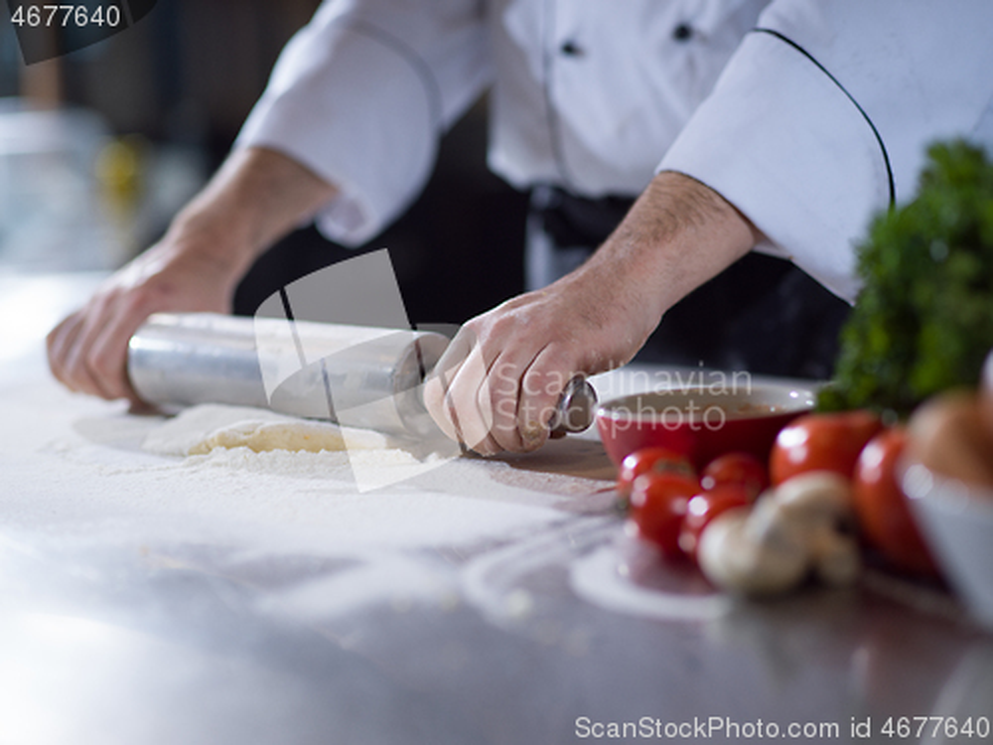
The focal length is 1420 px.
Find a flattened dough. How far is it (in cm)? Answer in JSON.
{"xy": [253, 432], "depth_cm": 102.5}
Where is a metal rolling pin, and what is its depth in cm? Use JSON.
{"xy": [302, 370], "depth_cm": 104.5}
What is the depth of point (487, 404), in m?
0.94
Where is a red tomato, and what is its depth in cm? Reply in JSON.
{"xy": [888, 505], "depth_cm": 68.9}
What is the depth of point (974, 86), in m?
1.01
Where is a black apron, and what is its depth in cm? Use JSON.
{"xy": [709, 314], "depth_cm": 139.8}
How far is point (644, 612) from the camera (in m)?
0.73
